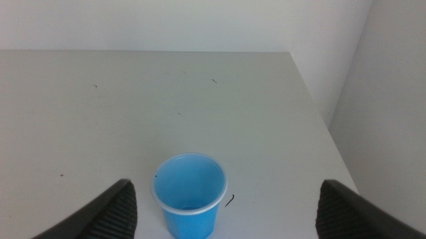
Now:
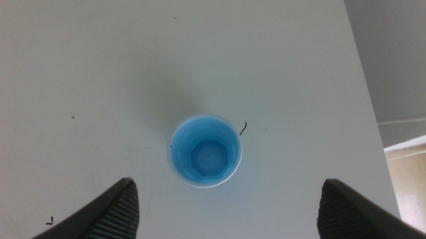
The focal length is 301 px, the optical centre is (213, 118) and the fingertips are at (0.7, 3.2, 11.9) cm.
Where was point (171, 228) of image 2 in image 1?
out of view
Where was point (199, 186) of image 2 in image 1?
[183, 213]
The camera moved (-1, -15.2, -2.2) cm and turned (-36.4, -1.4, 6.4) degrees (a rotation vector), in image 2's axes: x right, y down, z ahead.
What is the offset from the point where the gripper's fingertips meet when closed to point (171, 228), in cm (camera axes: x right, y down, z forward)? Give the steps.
Match in image 1: out of view, so can't triangulate
Depth by eye ≈ 35.0 cm
Right of the camera = (x - centre x) · depth / focal length = (171 - 213) · 35.0 / 301 = -4.9 cm
Down from the camera = (y - centre y) · depth / focal length = (228 - 118) · 35.0 / 301 = 12.8 cm
Offset = (right, down, depth) - fingertips = (-4.9, 12.8, 35.0) - (0.7, 3.2, 11.9) = (-5.6, 9.6, 23.1) cm
Would the fingertips close on that exact spot? no
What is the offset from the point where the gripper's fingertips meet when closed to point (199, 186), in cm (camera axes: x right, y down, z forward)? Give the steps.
Match in image 1: (183, 213)
Lens distortion: small
With the camera's turn undone = (183, 213) rotated by (36.4, 1.4, -6.4) degrees = (190, 18)
Disparity in y = 18 - 186 = -168 px
Pixels from centre = 18 - 118 = -100 px
Depth = (focal length · move down - pixels from centre · move ahead) / disparity = (301 · (-15.2) - (-100) · (-2.2)) / (-168) = (-4575.2 - 220) / (-168) = -4795.2 / (-168) = 28.5 cm
Right of the camera = (x - centre x) · depth / focal length = (199 - 213) · 28.5 / 301 = -1.3 cm
Down from the camera = (y - centre y) · depth / focal length = (186 - 118) · 28.5 / 301 = 6.4 cm
Offset = (right, down, depth) - fingertips = (-1.3, 6.4, 28.5) - (0.7, 3.2, 11.9) = (-2.0, 3.2, 16.6) cm
Would the fingertips close on that exact spot? no
